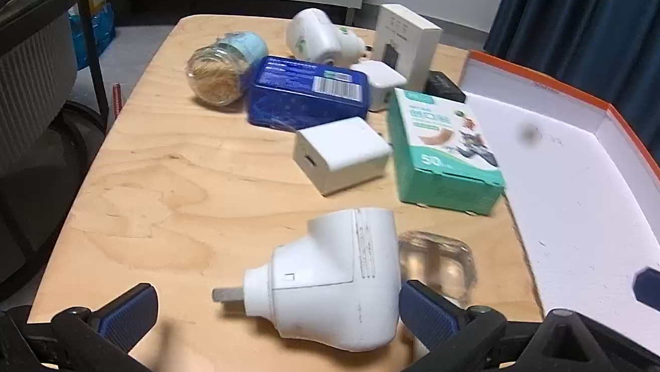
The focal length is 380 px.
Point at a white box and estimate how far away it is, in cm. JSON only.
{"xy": [338, 155], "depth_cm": 21.3}
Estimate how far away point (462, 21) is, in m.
1.460
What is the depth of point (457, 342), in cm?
7.7
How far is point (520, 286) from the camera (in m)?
0.190
